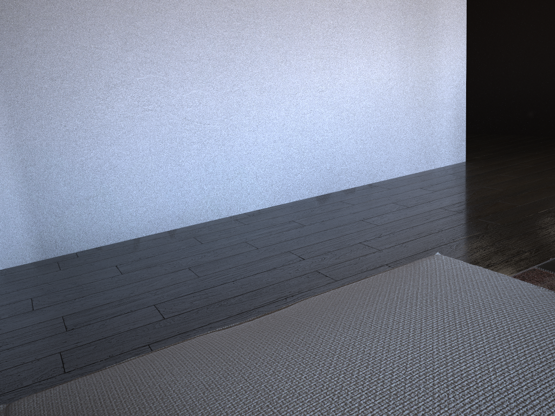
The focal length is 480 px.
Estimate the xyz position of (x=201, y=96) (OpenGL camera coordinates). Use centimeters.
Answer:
(-46, 70, -291)

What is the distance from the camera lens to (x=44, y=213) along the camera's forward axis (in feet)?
8.51

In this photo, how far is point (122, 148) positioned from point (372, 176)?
1869mm

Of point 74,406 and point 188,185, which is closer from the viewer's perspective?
point 74,406

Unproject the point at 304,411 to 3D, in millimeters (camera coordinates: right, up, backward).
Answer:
(35, -257, -615)

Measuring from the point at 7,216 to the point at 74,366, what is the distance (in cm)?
132

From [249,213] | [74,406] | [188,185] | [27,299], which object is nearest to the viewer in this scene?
[74,406]

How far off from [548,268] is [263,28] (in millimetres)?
2126

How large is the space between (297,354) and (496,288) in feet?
1.51

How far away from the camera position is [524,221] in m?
2.48

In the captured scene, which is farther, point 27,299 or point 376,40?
point 376,40

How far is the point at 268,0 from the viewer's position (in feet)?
9.87

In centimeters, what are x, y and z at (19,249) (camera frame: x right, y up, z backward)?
(-138, -21, -257)

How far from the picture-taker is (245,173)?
315cm

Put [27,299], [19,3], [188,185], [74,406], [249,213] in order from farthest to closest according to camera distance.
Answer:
[249,213]
[188,185]
[19,3]
[27,299]
[74,406]

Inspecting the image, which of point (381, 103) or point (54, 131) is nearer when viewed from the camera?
point (54, 131)

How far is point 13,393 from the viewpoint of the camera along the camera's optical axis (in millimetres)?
1425

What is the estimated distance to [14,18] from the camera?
237 cm

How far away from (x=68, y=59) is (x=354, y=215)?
1805 millimetres

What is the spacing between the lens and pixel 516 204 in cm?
279

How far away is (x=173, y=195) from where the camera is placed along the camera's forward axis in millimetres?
2930

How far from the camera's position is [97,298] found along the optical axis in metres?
2.05

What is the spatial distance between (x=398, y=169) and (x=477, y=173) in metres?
0.59
